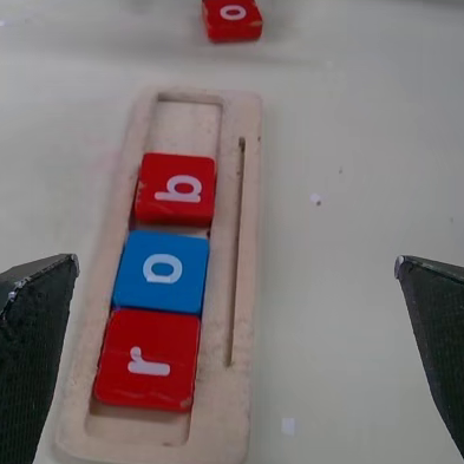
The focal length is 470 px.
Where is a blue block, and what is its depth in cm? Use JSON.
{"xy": [163, 265], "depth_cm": 16.8}
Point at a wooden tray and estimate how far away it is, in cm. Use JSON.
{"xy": [178, 119], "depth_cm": 21.5}
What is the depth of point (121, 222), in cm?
18.2
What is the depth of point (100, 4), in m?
0.261
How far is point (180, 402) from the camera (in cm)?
14.3
